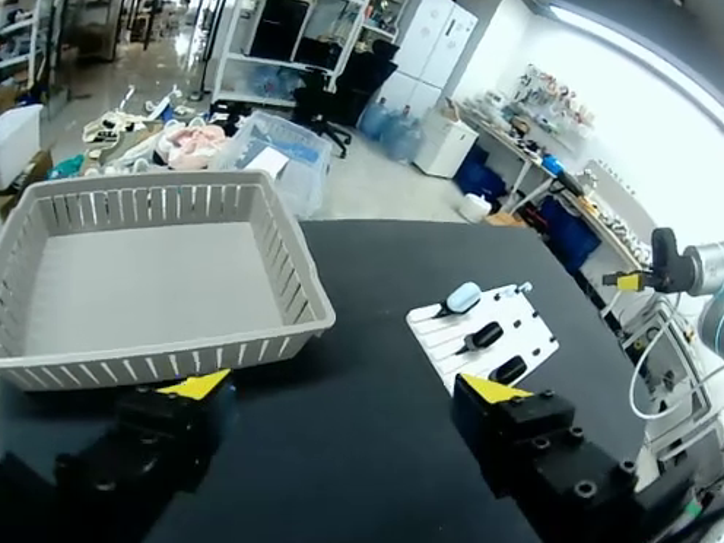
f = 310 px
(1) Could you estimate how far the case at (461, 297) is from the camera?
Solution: 39.2 centimetres
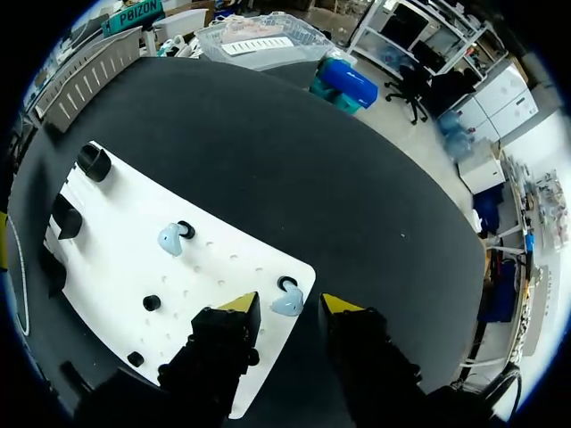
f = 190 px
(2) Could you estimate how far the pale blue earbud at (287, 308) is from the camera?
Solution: 9.4 centimetres
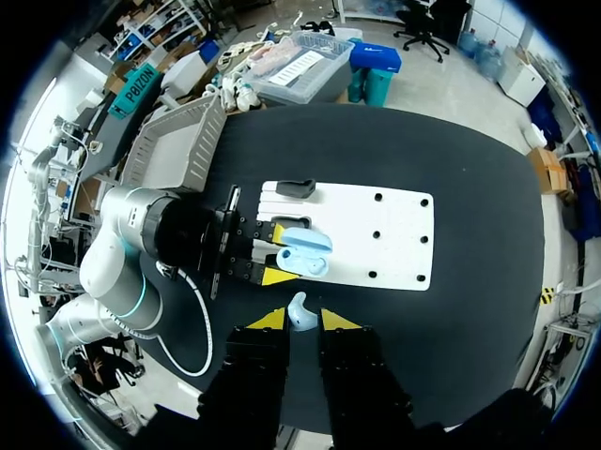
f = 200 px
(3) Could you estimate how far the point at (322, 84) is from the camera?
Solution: 51.2 centimetres
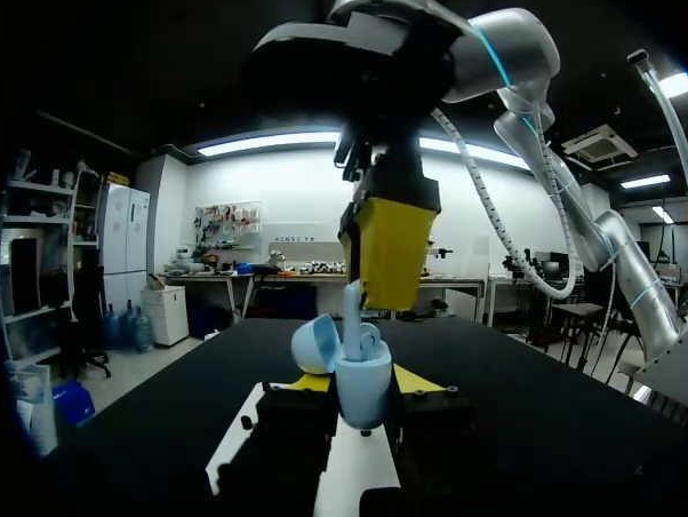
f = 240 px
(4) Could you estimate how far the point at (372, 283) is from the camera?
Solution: 8.2 centimetres
